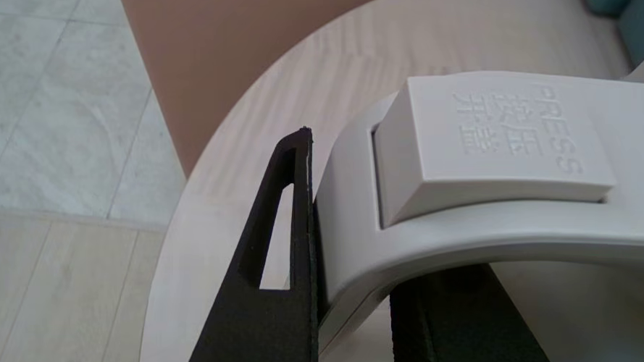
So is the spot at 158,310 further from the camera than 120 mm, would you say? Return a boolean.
True
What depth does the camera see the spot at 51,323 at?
965 mm
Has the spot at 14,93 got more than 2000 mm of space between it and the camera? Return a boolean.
False
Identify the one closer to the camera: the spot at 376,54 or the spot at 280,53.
The spot at 376,54
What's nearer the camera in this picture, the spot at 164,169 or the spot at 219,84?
The spot at 219,84
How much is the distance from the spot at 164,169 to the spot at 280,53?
706 mm
